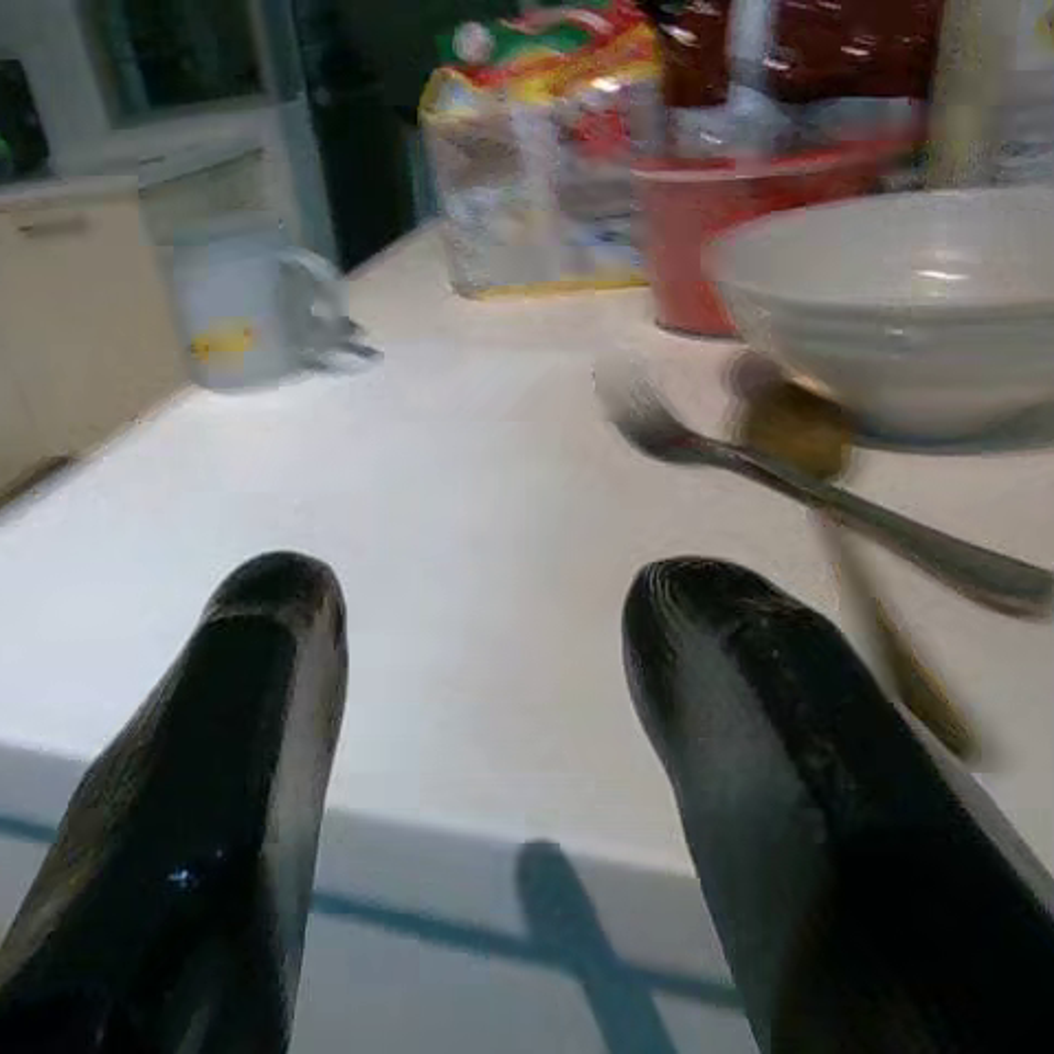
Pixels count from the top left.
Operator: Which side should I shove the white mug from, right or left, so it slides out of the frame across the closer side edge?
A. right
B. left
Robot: A. right
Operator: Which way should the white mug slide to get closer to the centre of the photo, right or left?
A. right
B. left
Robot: A. right
